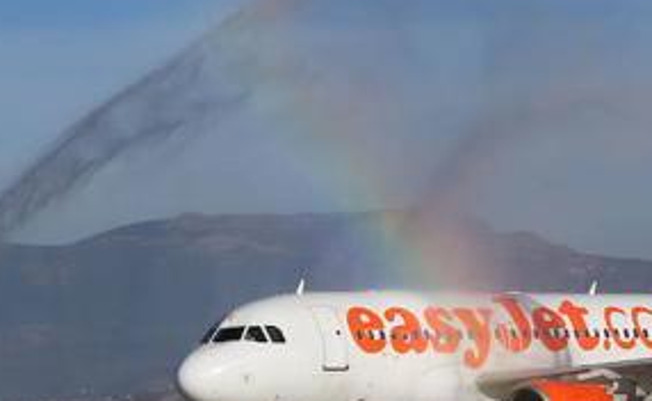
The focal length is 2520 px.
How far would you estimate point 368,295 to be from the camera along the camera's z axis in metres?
62.3

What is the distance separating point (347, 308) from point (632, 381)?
7.68 metres

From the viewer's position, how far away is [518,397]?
60.6 m

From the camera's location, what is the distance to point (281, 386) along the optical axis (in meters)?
58.0

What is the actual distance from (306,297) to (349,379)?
93.7 inches

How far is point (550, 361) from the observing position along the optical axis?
215 feet

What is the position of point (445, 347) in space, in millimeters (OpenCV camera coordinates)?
(2964, 3643, 62390)

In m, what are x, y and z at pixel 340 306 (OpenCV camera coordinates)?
(0.36, 2.55, 60.66)

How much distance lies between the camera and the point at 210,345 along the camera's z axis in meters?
58.0

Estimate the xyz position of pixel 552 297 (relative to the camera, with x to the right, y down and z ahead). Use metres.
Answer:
(6.09, 2.60, 67.52)

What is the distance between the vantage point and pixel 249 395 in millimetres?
57403

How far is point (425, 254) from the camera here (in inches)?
3140

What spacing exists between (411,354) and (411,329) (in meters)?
0.65

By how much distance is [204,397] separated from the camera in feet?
187

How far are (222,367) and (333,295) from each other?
527 cm

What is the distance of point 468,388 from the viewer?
62.7 metres

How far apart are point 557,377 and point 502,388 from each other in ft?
4.86
